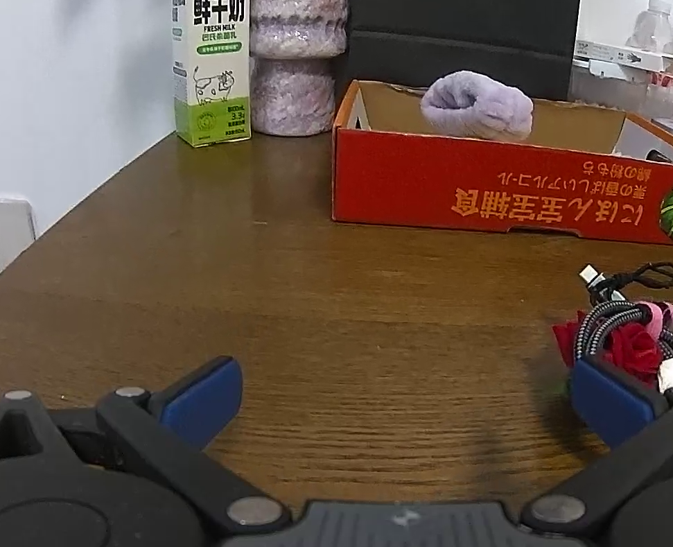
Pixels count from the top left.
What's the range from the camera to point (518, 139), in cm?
Roughly 36.9 centimeters.
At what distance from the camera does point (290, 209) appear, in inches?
The camera is 15.8 inches from point (290, 209).
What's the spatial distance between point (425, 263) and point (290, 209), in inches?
I get 4.9 inches.
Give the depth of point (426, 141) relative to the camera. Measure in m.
Its depth is about 0.337 meters.
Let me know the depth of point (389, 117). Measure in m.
0.551 meters.
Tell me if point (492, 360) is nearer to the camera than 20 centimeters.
Nope.
